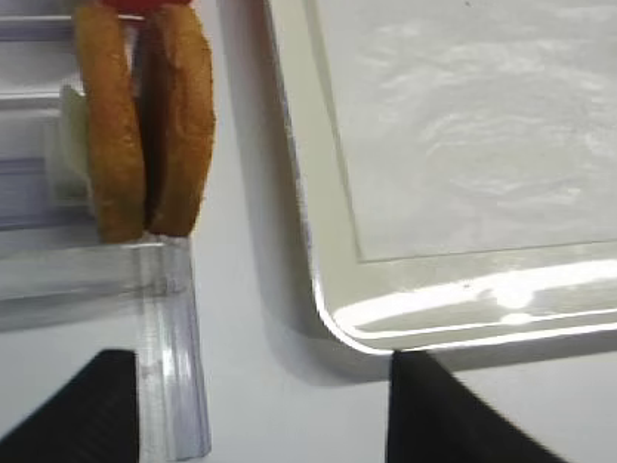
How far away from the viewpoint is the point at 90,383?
100 millimetres

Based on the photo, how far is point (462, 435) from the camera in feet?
0.292

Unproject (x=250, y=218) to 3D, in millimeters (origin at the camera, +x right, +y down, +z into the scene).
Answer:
(-29, -7, 360)

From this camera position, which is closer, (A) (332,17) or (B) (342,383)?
(B) (342,383)

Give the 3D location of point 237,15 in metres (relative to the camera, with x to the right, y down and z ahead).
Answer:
(-0.040, -0.121, 0.406)

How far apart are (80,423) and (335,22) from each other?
0.359m

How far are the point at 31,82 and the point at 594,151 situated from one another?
306mm

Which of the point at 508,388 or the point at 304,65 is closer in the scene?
the point at 508,388

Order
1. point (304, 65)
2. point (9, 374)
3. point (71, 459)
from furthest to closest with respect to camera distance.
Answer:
point (304, 65), point (9, 374), point (71, 459)

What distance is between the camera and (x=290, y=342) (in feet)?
1.118

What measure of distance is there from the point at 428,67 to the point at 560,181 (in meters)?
0.096

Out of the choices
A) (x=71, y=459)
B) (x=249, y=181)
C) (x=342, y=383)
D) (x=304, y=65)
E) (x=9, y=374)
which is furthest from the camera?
(x=304, y=65)

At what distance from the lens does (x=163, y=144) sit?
0.878ft

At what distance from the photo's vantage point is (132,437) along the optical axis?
11.4 cm

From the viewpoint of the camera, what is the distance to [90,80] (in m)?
0.258

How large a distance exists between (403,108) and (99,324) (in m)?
0.199

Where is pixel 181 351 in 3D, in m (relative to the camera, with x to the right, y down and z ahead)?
(-0.058, 0.055, 0.327)

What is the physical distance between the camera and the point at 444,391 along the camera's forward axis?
101mm

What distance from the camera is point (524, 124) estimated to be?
41.5 cm

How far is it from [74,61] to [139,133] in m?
0.110

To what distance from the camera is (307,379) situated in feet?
1.102

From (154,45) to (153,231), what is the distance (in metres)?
0.073

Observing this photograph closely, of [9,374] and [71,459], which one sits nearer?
[71,459]
